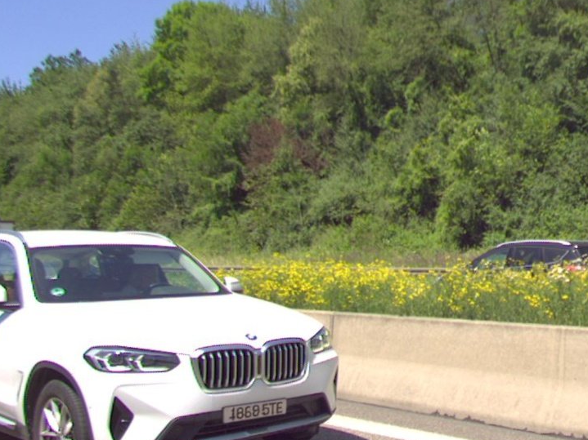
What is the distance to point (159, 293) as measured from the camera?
7810 millimetres

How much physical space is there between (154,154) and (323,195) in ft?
84.1

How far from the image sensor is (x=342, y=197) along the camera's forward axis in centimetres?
5409

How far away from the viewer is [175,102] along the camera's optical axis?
3022 inches

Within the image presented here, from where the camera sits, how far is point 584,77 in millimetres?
44035

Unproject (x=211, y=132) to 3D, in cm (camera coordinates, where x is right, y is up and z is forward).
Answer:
(-617, 668, 6733)

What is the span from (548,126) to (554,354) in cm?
3732

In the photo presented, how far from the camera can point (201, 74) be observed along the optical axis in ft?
249

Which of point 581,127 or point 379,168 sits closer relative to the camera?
point 581,127

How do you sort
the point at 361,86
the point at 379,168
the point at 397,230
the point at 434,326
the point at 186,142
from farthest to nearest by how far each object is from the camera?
1. the point at 186,142
2. the point at 361,86
3. the point at 379,168
4. the point at 397,230
5. the point at 434,326

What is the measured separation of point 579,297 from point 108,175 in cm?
7430

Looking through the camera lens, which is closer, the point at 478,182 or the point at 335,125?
the point at 478,182

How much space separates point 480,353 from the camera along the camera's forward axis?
6.93m

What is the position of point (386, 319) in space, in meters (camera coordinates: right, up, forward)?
(0.90, -0.94, 7.91)

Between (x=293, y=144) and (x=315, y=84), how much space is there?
8877 mm

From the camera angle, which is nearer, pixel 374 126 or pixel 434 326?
pixel 434 326

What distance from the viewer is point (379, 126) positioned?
6448cm

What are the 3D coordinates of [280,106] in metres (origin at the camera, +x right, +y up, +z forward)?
(-0.88, 9.06, 68.99)

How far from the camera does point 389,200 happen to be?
51045 mm

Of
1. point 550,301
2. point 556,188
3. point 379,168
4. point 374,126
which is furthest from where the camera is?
point 374,126

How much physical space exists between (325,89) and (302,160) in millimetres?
10013

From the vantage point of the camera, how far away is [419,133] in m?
52.4

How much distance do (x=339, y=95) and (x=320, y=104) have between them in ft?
6.06
